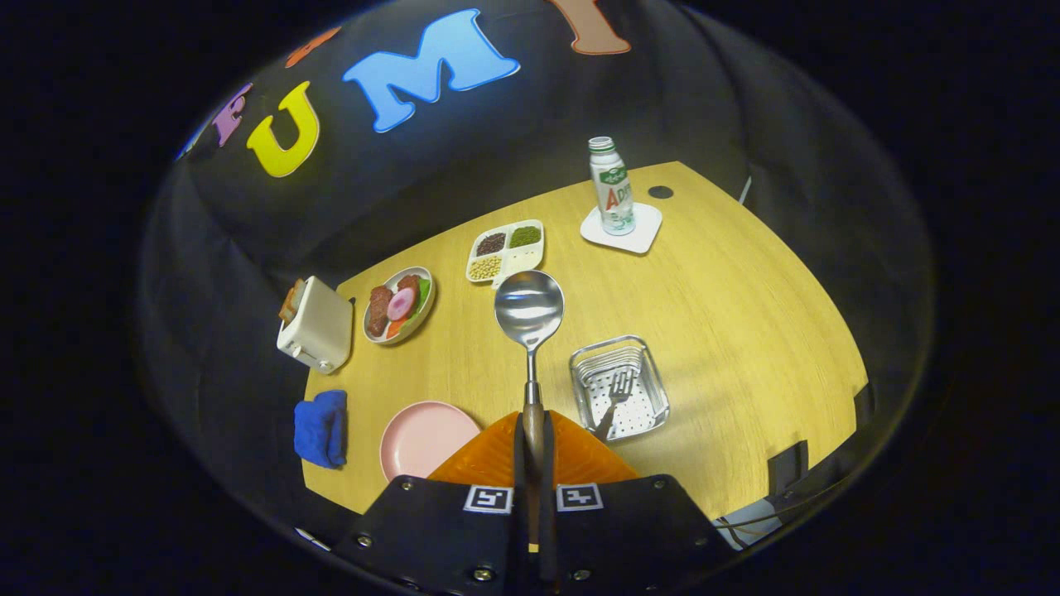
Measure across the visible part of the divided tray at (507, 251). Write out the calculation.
Actual size ≈ 17.9 cm
Opposite edges: (465, 272), (544, 232)
Size in the image = sqrt((544 - 465)^2 + (272 - 232)^2) = 89 px
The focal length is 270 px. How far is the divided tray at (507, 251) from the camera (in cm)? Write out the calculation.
Distance = focal length * actual size / size in the image = 270 * 17.9 / 89 = 54.3 cm
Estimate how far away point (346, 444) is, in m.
0.366
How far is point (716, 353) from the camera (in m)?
0.275
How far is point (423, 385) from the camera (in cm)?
40.0
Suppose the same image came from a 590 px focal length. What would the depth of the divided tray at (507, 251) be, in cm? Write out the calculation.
Distance = focal length * actual size / size in the image = 590 * 17.9 / 89 = 118.7 cm
